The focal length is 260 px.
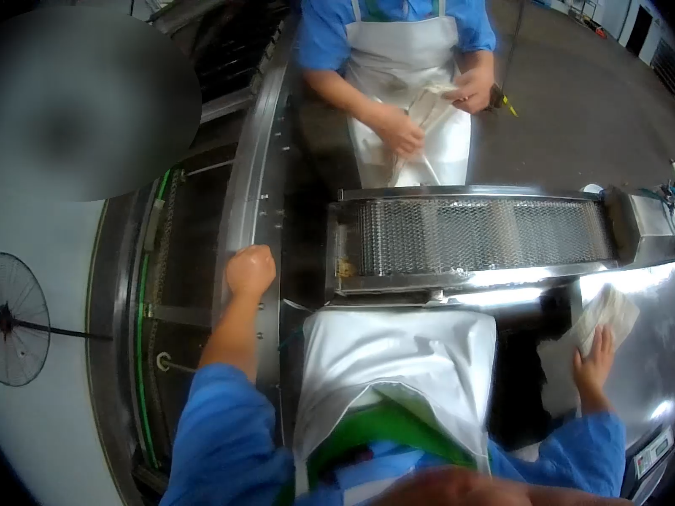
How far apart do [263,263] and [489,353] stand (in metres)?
0.531

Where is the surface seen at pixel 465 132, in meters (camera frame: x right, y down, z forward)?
(0.359, -0.341, 0.608)

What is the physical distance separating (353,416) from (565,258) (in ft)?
1.715

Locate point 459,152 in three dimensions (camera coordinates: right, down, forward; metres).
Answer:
(0.337, -0.280, 0.625)

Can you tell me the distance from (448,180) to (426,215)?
22.1cm

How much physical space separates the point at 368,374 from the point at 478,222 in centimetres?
38.6

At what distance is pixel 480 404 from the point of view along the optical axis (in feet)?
1.313

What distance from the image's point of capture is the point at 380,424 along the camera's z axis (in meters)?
0.288

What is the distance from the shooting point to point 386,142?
53.0 cm

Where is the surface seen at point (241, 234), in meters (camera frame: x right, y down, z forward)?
(-0.194, -0.038, 0.497)

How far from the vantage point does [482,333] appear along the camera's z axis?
52.1 centimetres

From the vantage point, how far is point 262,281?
0.438m

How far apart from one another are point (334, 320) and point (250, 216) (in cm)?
31.1

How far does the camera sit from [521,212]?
1.465 feet

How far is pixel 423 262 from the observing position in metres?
0.468

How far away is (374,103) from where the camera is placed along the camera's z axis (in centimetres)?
48.1

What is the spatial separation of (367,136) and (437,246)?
36.3 centimetres

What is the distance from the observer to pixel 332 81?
513 mm
